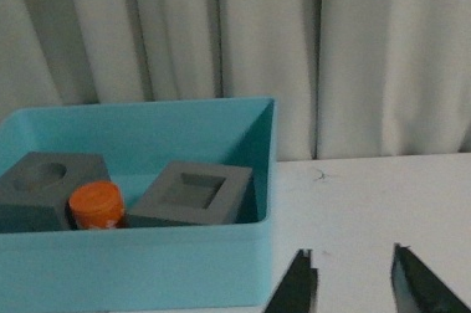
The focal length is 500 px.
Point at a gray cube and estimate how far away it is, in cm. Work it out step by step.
Location: (190, 193)
Opposite edges: (144, 194), (245, 194)
Size in the image = 245 - 144 = 101 px
Physical size ~ 9.4 cm
Distance from the camera = focal length * physical size / size in the image = 500 * 9.4 / 101 = 46.5 cm
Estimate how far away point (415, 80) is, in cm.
60.2
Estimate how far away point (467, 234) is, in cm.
52.4
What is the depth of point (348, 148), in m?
0.65
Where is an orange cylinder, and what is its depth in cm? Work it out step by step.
Location: (97, 201)
Opposite edges: (70, 205), (123, 205)
Size in the image = 123 - 70 = 53 px
Physical size ~ 4.7 cm
Distance from the camera = focal length * physical size / size in the image = 500 * 4.7 / 53 = 44.3 cm
